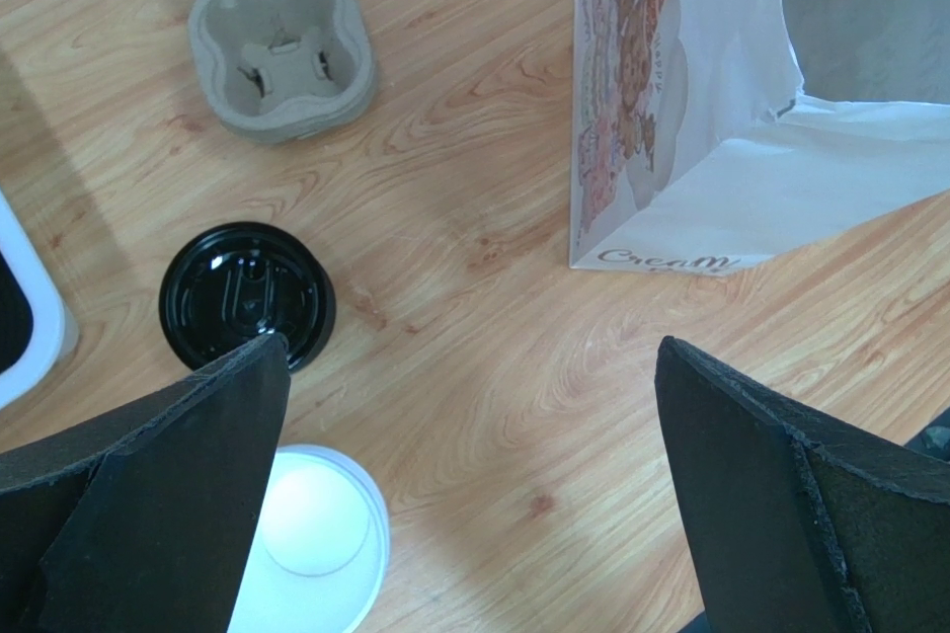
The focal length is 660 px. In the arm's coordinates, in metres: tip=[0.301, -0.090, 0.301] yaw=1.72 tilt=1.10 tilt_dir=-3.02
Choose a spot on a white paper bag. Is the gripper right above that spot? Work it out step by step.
White paper bag: pixel (741, 158)
Spot straight below the gripper: (448, 400)
Gap right in the image ≈ 0.098 m
Gap up in the image ≈ 0.077 m
Image right, in the arm's axes = (cos(yaw), sin(yaw)) = (cos(1.72), sin(1.72)) = (-0.149, 0.989)
Image up, in the arm's axes = (-sin(yaw), cos(yaw)) = (-0.989, -0.149)
Move = gap right × image right + gap up × image up = 0.098 × (-0.149, 0.989) + 0.077 × (-0.989, -0.149) = (-0.091, 0.085) m
Target = tip + move = (0.301, -0.090) + (-0.091, 0.085) = (0.210, -0.005) m
Length of the move = √((-0.091)² + 0.085²) = 0.125 m
Lined up (within 0.02 m)? 0.125 ≥ 0.02, so no
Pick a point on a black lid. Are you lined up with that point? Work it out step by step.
Black lid: pixel (246, 287)
Spot straight below the gripper: (448, 400)
Gap right in the image ≈ -0.113 m
Gap up in the image ≈ 0.056 m
Image right, in the arm's axes = (cos(yaw), sin(yaw)) = (cos(1.72), sin(1.72)) = (-0.149, 0.989)
Image up, in the arm's axes = (-sin(yaw), cos(yaw)) = (-0.989, -0.149)
Move = gap right × image right + gap up × image up = -0.113 × (-0.149, 0.989) + 0.056 × (-0.989, -0.149) = (-0.039, -0.120) m
Target = tip + move = (0.301, -0.090) + (-0.039, -0.120) = (0.262, -0.210) m
Length of the move = √((-0.039)² + (-0.120)²) = 0.126 m
Lined up (within 0.02 m)? 0.126 ≥ 0.02, so no
